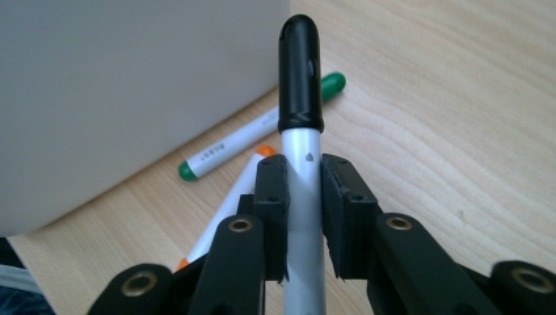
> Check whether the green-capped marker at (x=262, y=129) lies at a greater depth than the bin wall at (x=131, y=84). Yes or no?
yes
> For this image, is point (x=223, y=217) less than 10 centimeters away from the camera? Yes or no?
no
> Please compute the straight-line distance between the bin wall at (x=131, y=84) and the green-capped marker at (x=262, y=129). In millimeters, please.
88
